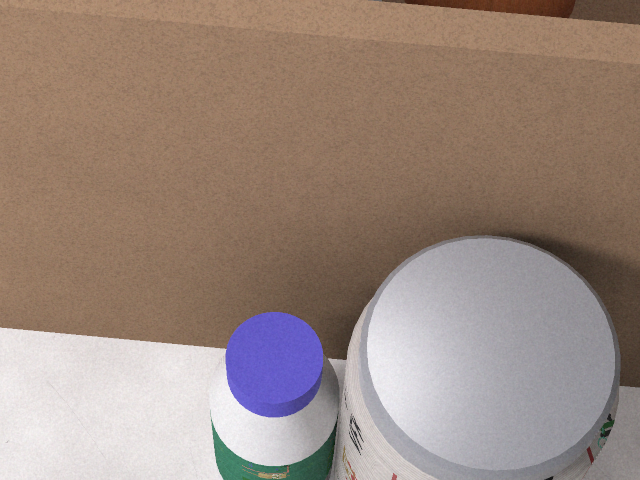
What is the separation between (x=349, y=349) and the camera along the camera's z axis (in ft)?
1.53

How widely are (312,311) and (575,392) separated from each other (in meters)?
0.13

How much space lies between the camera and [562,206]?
455 mm

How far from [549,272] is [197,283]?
5.21 inches

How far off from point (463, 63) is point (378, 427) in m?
0.12

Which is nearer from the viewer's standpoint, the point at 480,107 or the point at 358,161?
the point at 480,107

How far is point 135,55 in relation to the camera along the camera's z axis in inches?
15.78

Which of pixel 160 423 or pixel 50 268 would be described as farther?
pixel 160 423

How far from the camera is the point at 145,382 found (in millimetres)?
576

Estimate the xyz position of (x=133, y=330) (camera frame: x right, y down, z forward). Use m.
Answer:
(-0.070, 0.034, 0.575)

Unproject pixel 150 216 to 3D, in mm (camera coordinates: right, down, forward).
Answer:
(-54, -7, 486)

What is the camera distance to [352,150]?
17.16 inches

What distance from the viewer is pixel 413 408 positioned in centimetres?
43.8

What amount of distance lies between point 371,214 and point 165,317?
12.1 centimetres

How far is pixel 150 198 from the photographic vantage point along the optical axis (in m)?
0.47

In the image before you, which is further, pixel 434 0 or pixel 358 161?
pixel 434 0

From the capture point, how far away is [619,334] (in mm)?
537
